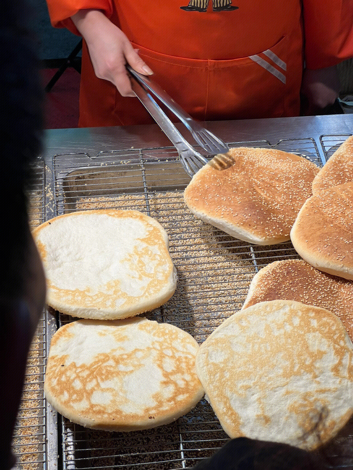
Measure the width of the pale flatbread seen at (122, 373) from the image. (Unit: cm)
Roughly 20.5 centimetres
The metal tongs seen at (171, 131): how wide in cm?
Roughly 5.3 centimetres
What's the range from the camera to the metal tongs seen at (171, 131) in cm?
Roughly 115.6 centimetres
